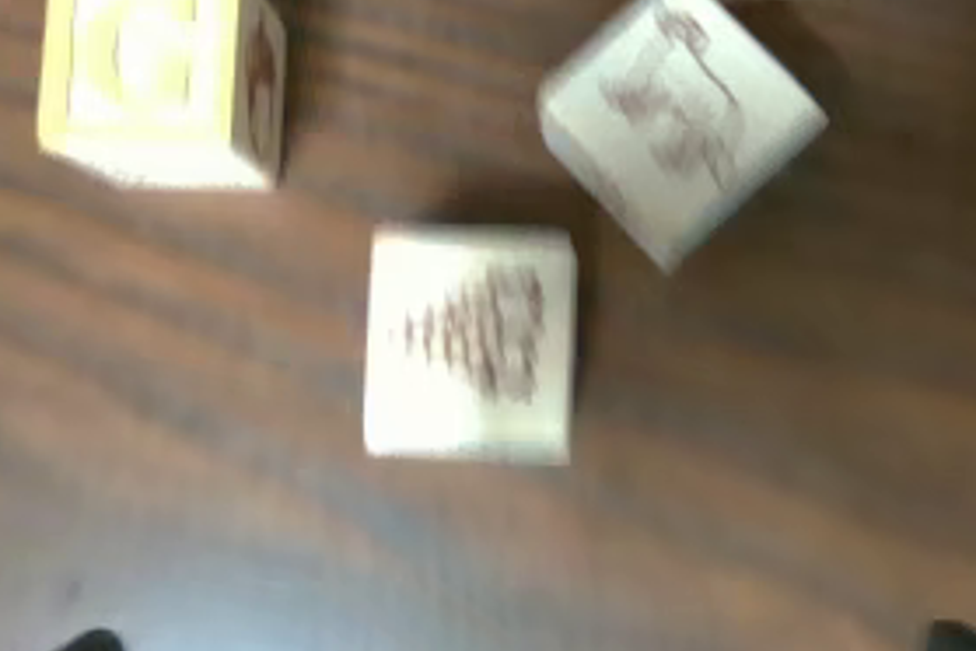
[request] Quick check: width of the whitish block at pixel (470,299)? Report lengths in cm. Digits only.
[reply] 2.9
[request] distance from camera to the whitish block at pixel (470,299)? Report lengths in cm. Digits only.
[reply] 16.4
